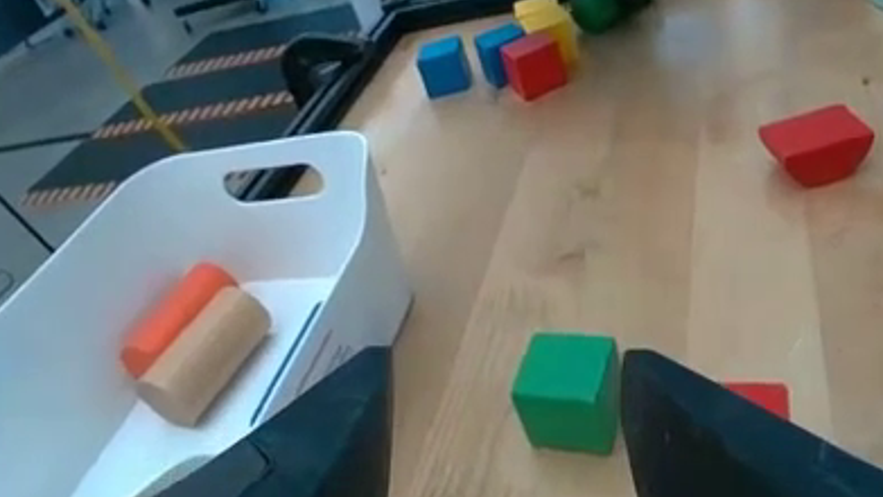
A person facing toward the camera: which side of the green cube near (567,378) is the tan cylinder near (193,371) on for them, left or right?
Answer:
right
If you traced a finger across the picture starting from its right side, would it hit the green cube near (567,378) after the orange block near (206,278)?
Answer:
no
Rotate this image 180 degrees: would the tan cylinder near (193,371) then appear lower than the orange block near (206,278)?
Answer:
no
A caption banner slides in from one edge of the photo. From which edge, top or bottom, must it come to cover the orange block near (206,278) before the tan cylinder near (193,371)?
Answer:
top
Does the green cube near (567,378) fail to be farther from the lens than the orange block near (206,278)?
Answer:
yes
